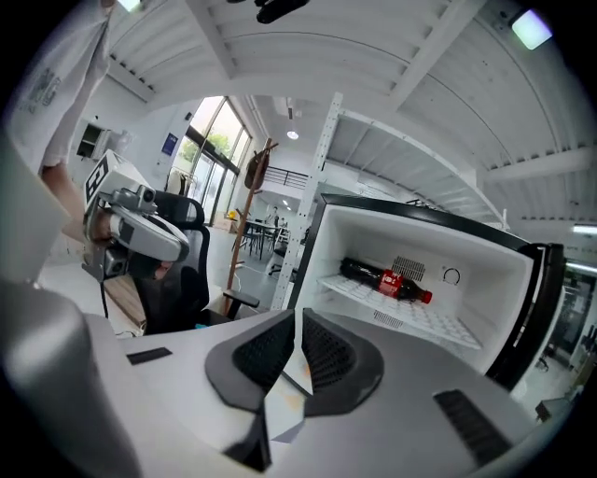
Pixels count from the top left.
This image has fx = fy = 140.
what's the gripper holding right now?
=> nothing, it looks empty
How far back from the lens is the cola bottle located at <388, 278> in m?
=> 0.29 m
Tell me the distance between the cola bottle located at <388, 278> and the spot at pixel <180, 175>. (Unit: m)
=> 3.98 m
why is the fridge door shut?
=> it isn't shut, the fridge is open and you can see inside it.
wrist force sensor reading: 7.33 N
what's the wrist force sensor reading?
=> the wrist force sensor reads 7.33 N.
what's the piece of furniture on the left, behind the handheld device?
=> it's a black office chair.
